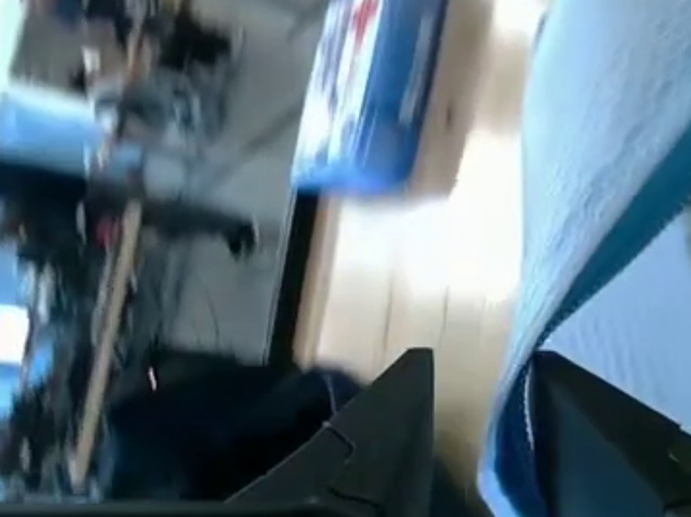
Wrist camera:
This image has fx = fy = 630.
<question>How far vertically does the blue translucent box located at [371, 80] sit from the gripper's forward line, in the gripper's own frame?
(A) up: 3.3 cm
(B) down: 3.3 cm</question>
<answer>(A)</answer>
